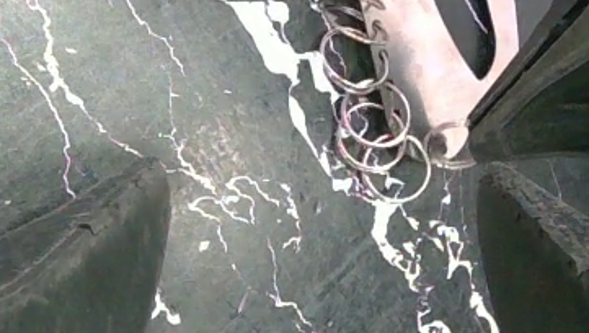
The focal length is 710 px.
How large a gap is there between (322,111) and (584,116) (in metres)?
0.081

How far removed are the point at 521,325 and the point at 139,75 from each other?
12.1 cm

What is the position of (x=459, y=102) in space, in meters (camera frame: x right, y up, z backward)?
(0.062, 0.024, -0.261)

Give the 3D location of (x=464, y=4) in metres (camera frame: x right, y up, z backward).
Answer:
(0.065, 0.062, -0.262)

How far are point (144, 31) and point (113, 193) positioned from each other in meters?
0.083

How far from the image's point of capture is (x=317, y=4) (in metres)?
0.225

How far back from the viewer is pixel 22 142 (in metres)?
0.178

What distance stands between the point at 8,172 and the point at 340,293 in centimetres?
10.9

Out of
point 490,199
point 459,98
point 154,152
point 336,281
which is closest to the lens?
point 490,199

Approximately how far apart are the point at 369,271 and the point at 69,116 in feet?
0.363

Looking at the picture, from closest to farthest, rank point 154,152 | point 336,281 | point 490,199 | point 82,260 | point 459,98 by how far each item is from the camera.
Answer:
1. point 82,260
2. point 490,199
3. point 154,152
4. point 336,281
5. point 459,98

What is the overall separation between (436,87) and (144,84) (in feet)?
0.364

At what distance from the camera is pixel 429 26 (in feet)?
0.826

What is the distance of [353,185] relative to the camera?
0.770 ft

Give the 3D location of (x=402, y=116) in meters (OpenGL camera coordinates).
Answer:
(0.038, 0.018, -0.246)

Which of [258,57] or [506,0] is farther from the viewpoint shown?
[506,0]

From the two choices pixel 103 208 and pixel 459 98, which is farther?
pixel 459 98

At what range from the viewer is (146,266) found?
0.139 m

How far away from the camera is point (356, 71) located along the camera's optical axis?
0.234 m

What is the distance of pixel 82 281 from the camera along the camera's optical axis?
0.336 ft

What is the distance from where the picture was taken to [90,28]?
0.185 metres

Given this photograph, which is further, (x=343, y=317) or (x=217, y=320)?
(x=343, y=317)

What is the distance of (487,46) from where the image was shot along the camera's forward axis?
0.884 feet
